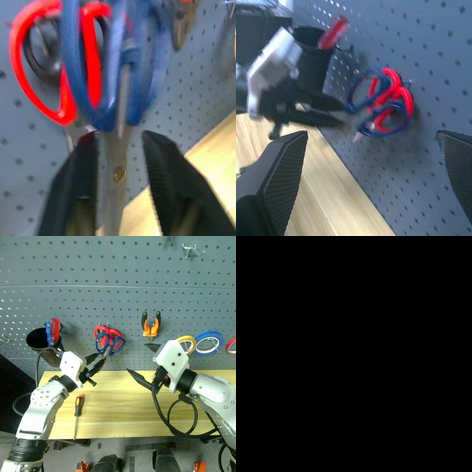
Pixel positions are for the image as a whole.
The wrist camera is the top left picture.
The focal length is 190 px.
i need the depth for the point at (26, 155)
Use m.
0.163 meters

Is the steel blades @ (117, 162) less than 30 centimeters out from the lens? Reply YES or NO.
YES

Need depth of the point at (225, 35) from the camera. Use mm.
287 millimeters

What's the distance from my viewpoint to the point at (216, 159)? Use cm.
33.2 centimeters

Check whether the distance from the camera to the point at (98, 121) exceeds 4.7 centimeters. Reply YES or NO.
YES

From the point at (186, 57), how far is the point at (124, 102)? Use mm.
179 millimeters

